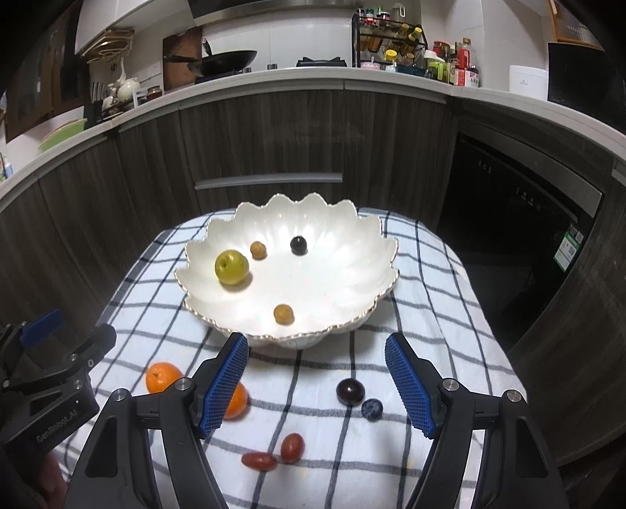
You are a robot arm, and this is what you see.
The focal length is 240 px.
> Give the 3D distance separating point (426,209) and point (304,335).
Around 888 millimetres.
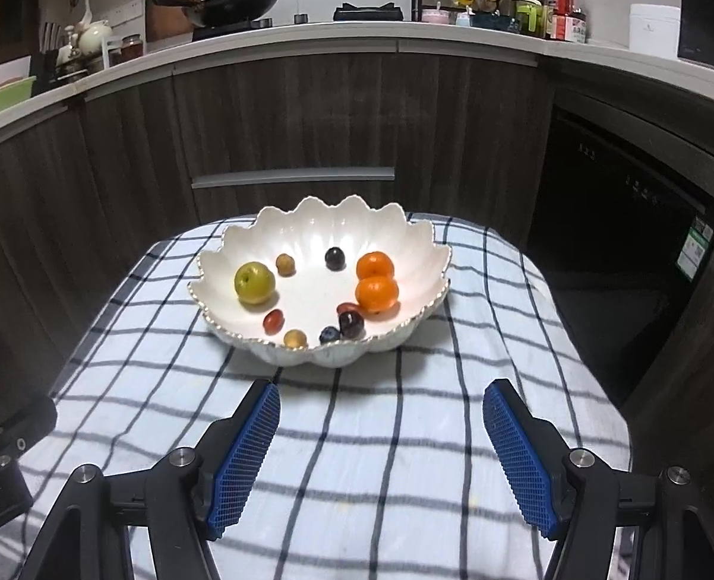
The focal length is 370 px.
> Give the 3D distance separating point (467,467) and point (324,470).
Around 113 millimetres.
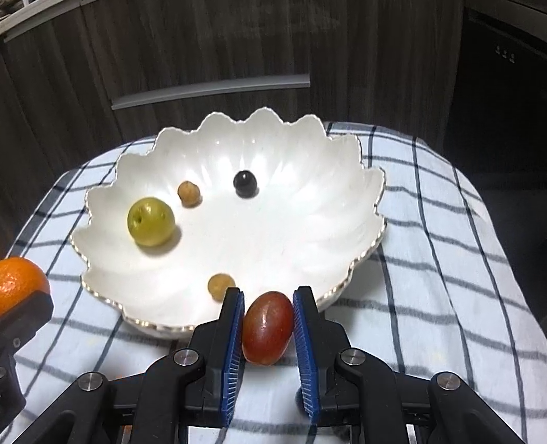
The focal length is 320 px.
> Give the 3D distance separating point (127,162) and point (174,317).
Around 191 millimetres.
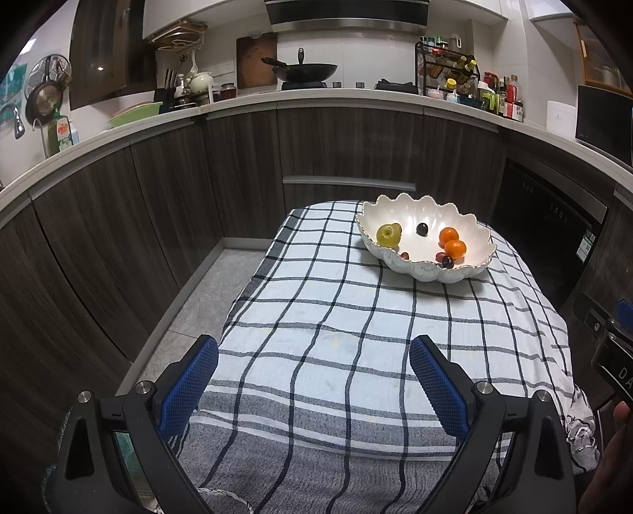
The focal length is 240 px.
> Give the 3D distance separating point (505,314) and point (323,253).
Around 363 millimetres.
